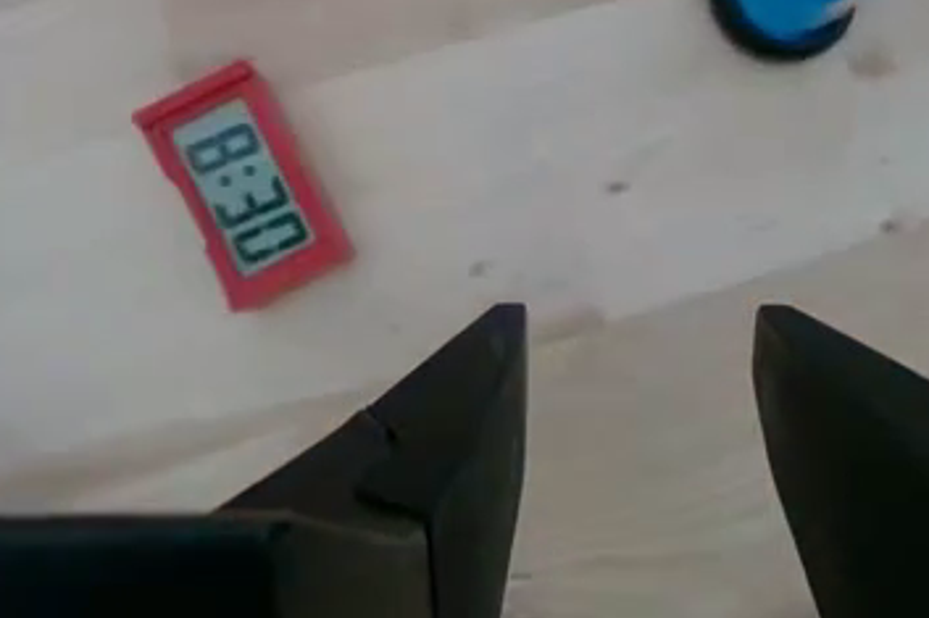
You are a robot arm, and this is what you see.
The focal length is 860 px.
How far into the scene is the small red-framed display, counting from the camera?
1. 24 cm
2. 14 cm
1
So is the small red-framed display left of the fingers, or right of them?
1. right
2. left
2
